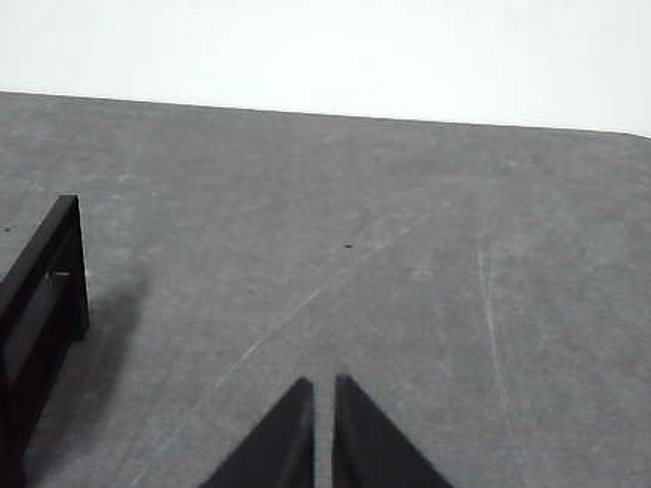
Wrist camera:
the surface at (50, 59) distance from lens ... 69.4 centimetres
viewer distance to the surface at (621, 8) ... 69.3 centimetres
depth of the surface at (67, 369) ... 33.5 centimetres
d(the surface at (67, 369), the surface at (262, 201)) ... 22.4 centimetres
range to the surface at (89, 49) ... 69.1 centimetres
